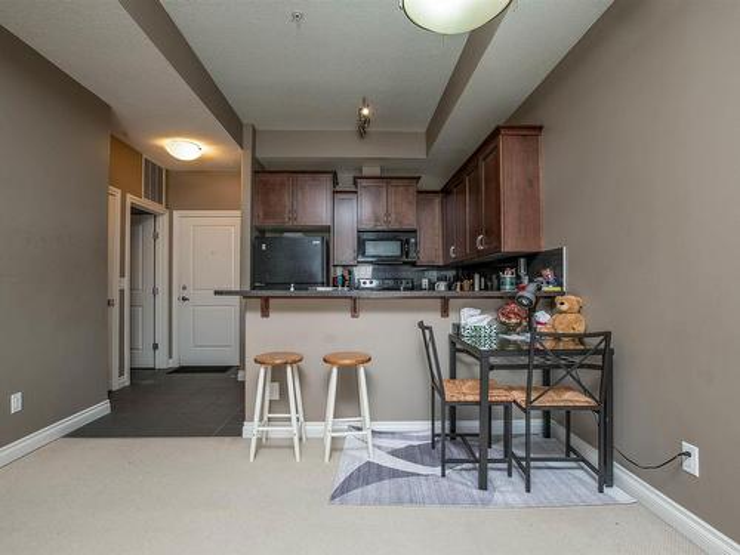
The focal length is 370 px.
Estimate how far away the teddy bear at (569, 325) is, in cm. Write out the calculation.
Endpoints: (567, 294), (567, 348)
Real size ~ 34.1 cm
Apparent size = 348 - 294 = 54 px
Distance = focal length * real size / apparent size = 370 * 34.1 / 54 = 233.6 cm
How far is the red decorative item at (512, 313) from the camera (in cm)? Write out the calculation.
Endpoints: (512, 300), (512, 331)
Real size ~ 20.9 cm
Apparent size = 331 - 300 = 31 px
Distance = focal length * real size / apparent size = 370 * 20.9 / 31 = 249.5 cm
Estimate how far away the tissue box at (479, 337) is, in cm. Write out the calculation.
Endpoints: (460, 334), (498, 336)
Real size ~ 23.5 cm
Apparent size = sqrt((498 - 460)**2 + (336 - 334)**2) = 38 px
Distance = focal length * real size / apparent size = 370 * 23.5 / 38 = 228.8 cm
